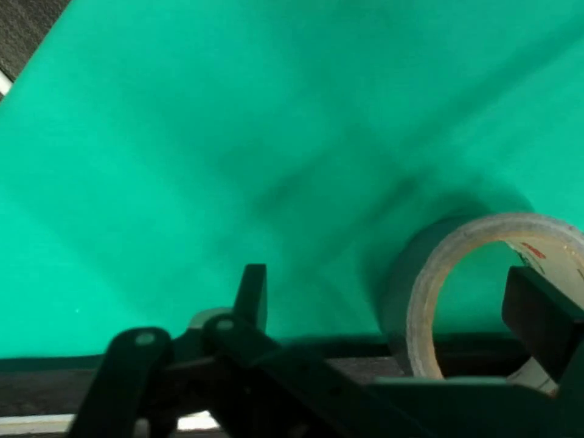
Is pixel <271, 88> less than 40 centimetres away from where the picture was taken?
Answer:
yes
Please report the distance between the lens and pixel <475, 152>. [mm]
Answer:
217 millimetres
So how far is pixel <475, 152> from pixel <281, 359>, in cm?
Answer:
16.6 centimetres
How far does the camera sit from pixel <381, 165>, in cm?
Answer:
21.8 centimetres
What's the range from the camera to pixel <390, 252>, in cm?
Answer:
23.1 centimetres
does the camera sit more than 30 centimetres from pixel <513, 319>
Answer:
no
